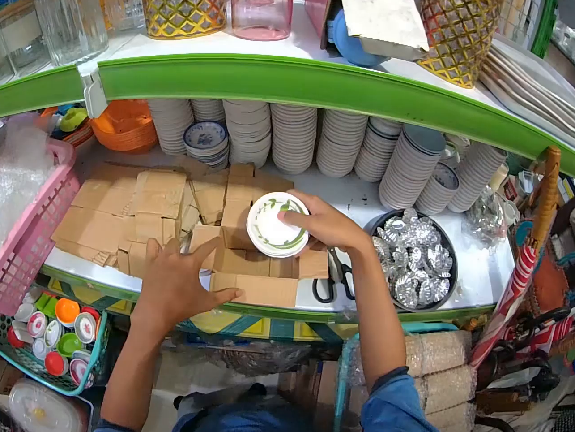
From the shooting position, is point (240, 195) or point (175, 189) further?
point (240, 195)

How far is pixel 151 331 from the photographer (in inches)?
10.32

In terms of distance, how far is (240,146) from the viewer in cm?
53.4

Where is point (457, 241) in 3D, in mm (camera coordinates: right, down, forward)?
(418, 68, 576)

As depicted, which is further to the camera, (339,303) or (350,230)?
(339,303)

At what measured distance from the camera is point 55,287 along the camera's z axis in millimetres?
493

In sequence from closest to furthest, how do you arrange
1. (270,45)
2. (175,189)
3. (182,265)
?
(270,45) < (182,265) < (175,189)

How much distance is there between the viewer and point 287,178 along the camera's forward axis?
0.59m

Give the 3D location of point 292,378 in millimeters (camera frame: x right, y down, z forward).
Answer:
(43, 609, 900)

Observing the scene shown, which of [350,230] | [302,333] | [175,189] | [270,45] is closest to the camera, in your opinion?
[270,45]

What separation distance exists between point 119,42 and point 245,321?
55.2cm

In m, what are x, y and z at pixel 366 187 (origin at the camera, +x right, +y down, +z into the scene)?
(0.183, -0.062, 0.612)

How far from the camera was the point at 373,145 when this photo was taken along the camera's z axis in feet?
1.74

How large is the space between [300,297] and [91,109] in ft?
1.39

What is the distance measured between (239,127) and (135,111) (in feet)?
1.08

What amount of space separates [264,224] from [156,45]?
0.903ft

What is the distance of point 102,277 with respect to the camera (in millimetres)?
419

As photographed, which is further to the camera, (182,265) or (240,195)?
(240,195)

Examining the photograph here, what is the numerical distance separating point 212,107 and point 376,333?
0.56 meters

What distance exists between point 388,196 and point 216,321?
454 mm

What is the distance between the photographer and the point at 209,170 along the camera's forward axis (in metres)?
0.53

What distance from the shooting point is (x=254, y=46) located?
22.2 centimetres

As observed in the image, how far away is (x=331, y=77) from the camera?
0.704ft
